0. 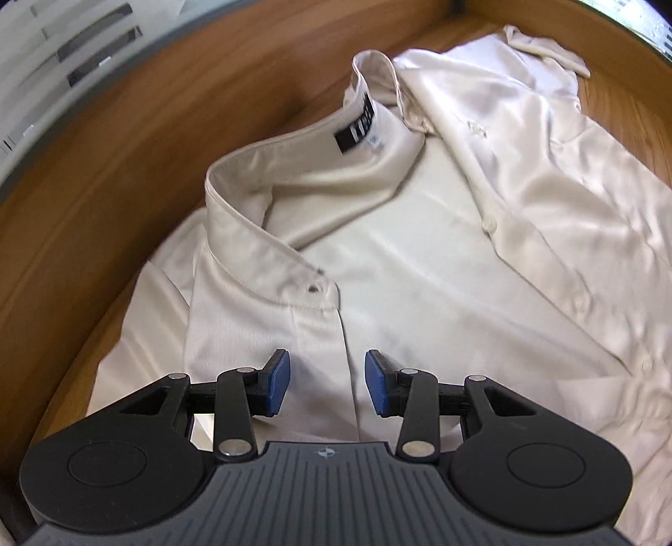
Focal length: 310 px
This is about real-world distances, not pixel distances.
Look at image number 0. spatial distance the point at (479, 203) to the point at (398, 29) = 32.4 centimeters.
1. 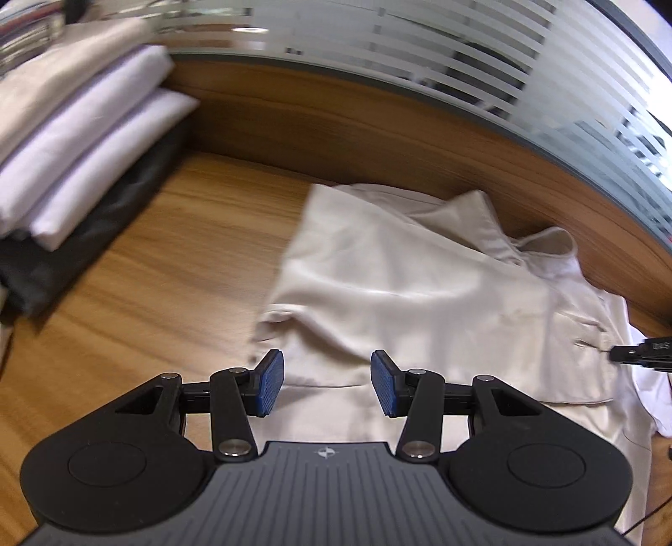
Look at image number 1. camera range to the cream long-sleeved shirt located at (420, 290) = 27.2 centimeters.
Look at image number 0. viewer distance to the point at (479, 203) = 20.4 centimeters.
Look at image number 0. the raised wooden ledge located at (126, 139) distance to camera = 16.9 centimeters.
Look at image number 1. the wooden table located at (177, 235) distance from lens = 28.8 centimeters.
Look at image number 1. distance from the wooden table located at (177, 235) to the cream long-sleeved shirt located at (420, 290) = 24.0 centimeters.
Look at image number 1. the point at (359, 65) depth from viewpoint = 26.2 centimeters.
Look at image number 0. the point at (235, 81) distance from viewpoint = 21.3 centimeters.
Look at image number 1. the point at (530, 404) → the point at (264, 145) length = 37.2 centimeters.
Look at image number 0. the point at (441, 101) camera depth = 23.4 centimeters.
